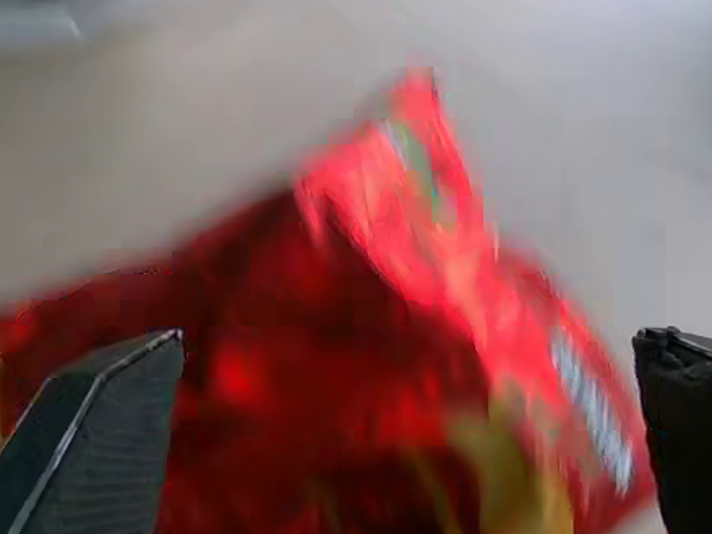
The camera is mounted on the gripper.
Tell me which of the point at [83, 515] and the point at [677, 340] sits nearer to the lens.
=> the point at [83, 515]
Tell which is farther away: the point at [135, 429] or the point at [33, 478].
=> The point at [135, 429] is the farther one.
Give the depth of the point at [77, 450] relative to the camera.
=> I'd estimate 2.5 inches.
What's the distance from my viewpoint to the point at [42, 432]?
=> The point at [42, 432] sits about 2.5 inches away.
